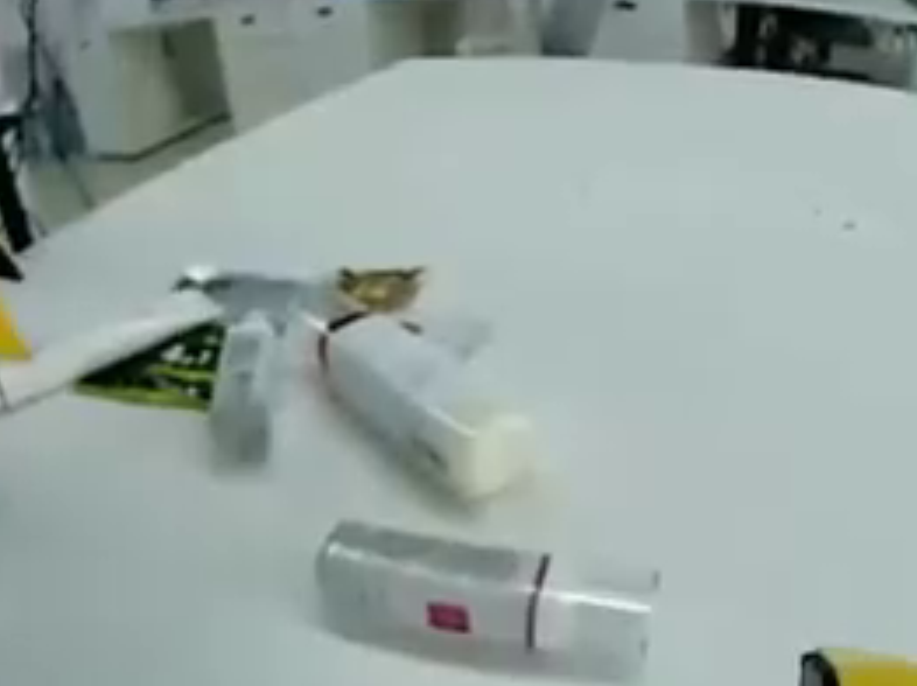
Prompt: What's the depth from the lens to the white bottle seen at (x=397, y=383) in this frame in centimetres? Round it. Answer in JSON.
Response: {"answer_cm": 34}

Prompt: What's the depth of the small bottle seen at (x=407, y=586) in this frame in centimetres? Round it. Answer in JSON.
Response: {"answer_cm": 25}

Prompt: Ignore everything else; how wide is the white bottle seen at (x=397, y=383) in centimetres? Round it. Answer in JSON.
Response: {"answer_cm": 5}

